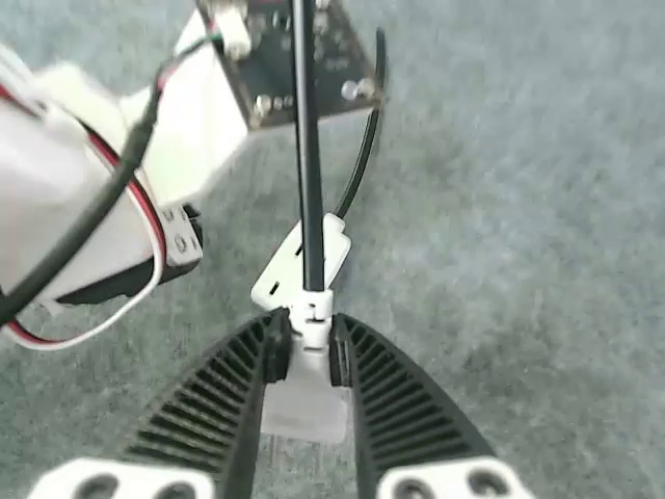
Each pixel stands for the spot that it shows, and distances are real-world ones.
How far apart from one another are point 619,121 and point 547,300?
0.397 feet

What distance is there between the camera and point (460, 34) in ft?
0.930

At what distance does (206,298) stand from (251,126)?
0.130 meters

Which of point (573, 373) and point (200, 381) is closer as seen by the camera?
point (200, 381)

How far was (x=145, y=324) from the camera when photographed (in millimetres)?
227

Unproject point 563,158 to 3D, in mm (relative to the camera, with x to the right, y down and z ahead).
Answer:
(126, -52, 268)

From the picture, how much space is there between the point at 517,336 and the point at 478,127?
0.118 meters

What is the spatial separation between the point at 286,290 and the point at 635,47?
0.265 m

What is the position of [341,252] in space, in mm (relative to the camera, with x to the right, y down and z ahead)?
(-1, 1, 229)

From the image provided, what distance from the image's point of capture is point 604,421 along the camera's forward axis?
23.3 centimetres

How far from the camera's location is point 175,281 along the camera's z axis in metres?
0.234

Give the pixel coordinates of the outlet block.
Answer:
(298,266)

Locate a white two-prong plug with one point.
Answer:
(302, 400)

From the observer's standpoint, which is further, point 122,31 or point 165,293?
point 122,31

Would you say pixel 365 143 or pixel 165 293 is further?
pixel 365 143

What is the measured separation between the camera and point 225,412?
0.295ft

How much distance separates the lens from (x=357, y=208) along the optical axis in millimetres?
251

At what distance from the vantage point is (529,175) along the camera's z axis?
0.264m

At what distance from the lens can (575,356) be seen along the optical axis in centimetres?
24.0
